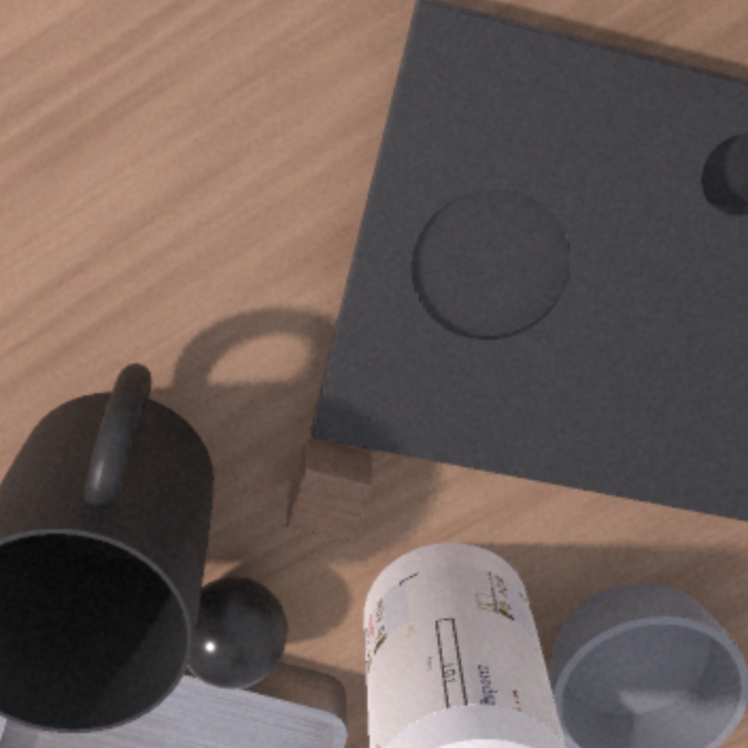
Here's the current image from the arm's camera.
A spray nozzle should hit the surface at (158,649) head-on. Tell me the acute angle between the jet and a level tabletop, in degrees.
0
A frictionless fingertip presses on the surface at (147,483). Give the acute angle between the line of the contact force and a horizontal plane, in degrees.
1
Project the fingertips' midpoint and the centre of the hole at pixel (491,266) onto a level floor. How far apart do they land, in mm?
44
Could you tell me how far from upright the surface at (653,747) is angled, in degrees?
8
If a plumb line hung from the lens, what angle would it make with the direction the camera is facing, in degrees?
25
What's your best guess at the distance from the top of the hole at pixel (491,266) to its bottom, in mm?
3
